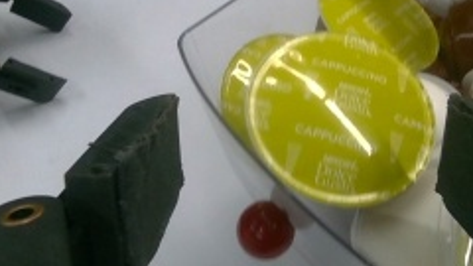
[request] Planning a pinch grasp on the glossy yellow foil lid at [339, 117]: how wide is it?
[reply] I'd put it at 5.3 centimeters.
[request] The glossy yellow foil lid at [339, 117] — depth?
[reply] Approximately 12.3 centimeters.
